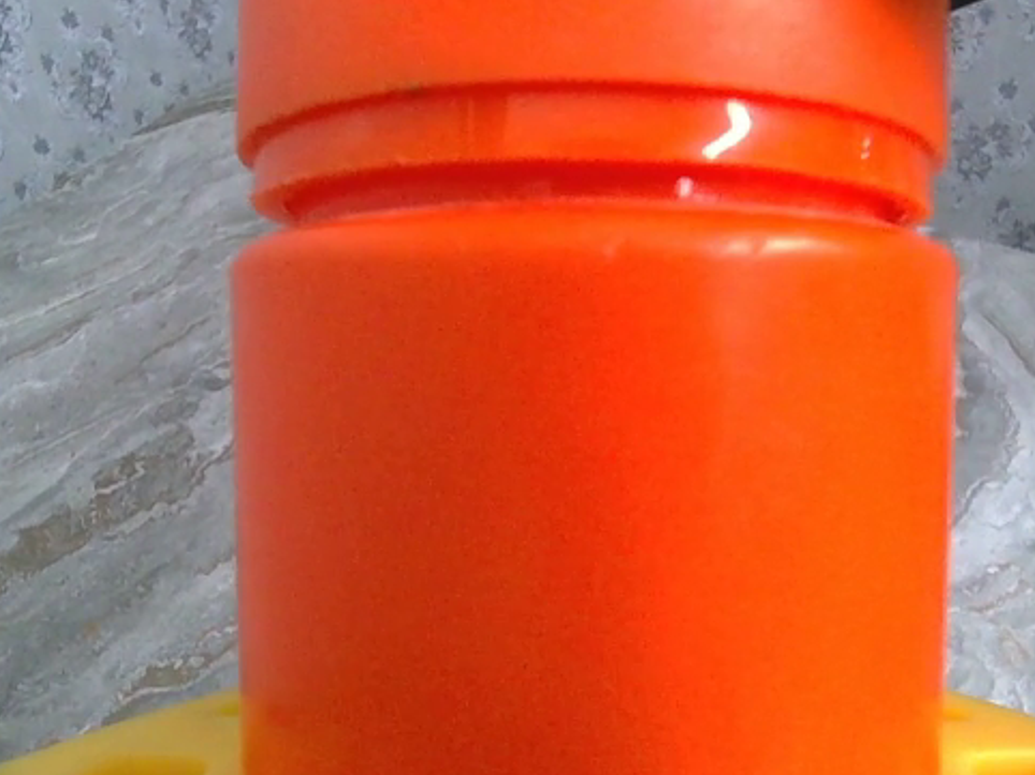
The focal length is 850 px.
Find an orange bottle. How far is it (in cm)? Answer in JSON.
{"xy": [595, 303], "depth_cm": 4.6}
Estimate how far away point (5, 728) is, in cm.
31.4
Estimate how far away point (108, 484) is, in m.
0.395
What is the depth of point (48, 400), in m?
0.430
